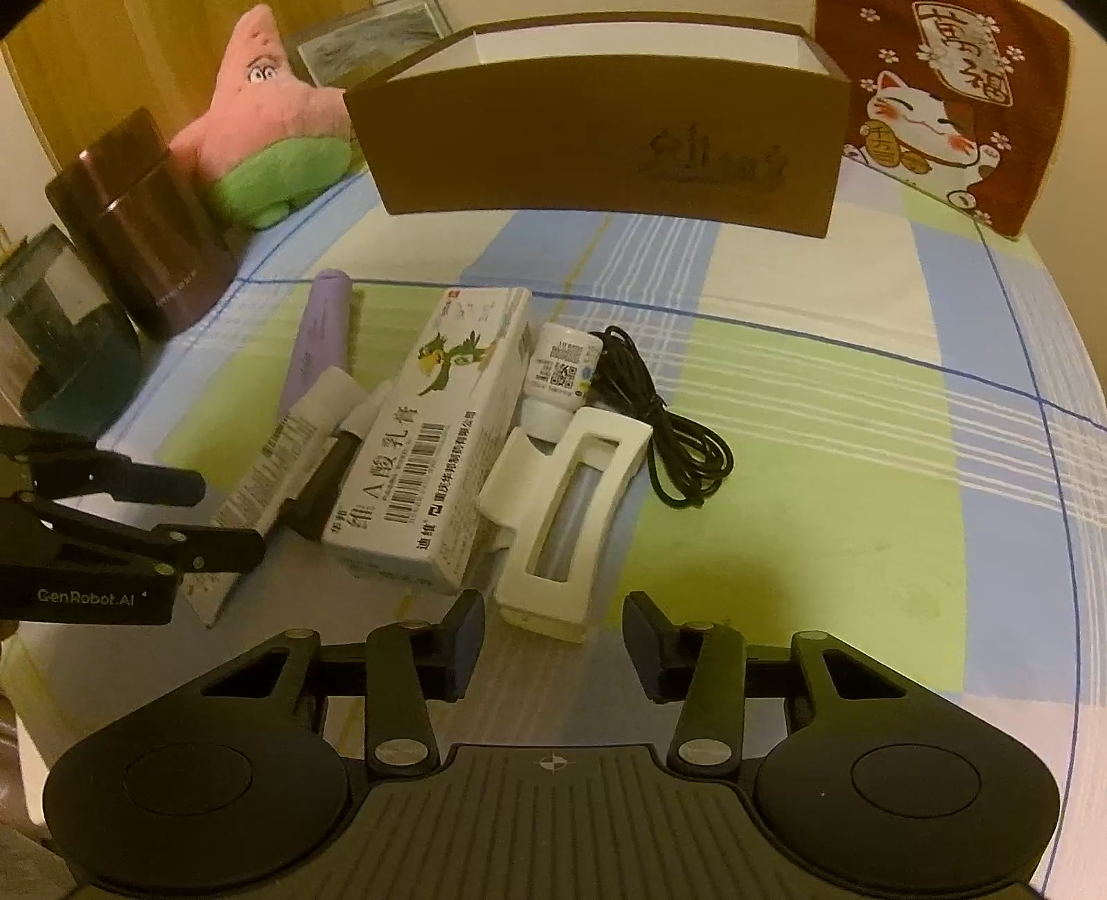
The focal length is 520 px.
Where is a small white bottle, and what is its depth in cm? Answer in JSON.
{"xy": [566, 354], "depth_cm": 20.8}
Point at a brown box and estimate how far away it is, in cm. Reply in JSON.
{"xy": [666, 113], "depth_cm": 25.2}
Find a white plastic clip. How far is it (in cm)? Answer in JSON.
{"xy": [524, 489], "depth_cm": 18.3}
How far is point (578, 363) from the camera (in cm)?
20.8
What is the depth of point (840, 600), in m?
0.17
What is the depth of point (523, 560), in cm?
17.1
